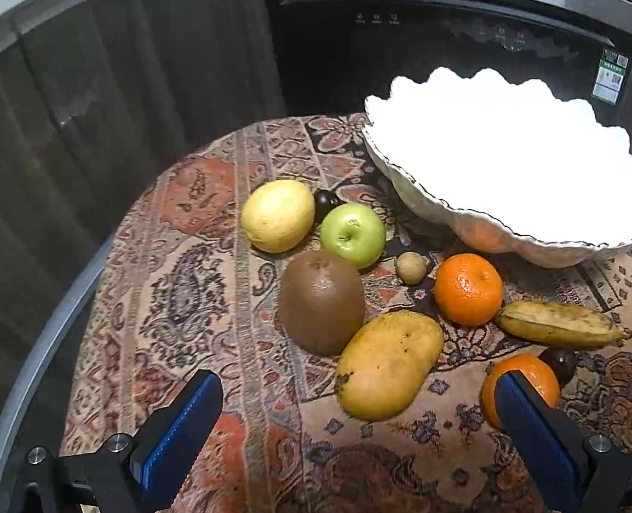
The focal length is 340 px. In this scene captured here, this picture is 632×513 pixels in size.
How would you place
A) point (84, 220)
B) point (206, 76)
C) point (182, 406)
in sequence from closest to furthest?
1. point (182, 406)
2. point (84, 220)
3. point (206, 76)

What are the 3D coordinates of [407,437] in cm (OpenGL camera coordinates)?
(5.0, -10.3, -16.6)

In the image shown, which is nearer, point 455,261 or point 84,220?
point 455,261

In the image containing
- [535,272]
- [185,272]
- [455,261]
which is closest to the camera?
[455,261]

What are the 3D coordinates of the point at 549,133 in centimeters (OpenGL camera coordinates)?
(26.3, 14.9, -30.1)

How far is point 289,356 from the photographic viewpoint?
0.214m

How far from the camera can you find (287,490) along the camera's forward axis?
0.515 ft

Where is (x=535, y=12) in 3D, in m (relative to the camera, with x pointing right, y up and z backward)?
(0.285, 0.349, -0.299)

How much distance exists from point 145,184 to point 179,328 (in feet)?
1.009

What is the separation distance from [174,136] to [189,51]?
14.0cm

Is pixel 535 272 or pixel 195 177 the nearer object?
pixel 535 272

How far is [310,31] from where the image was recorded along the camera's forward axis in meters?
0.486

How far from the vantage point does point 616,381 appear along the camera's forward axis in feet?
0.491

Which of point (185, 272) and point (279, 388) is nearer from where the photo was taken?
point (279, 388)

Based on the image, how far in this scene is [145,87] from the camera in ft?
1.290

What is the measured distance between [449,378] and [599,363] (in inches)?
4.57

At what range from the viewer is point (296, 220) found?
0.247 metres

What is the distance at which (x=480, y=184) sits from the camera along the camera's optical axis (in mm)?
285

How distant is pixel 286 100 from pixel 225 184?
1.186 ft

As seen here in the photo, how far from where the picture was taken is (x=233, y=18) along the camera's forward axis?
481 millimetres

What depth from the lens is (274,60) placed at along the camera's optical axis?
560 mm

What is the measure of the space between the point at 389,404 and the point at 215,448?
112 mm

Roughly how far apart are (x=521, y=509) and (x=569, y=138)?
1.205 ft
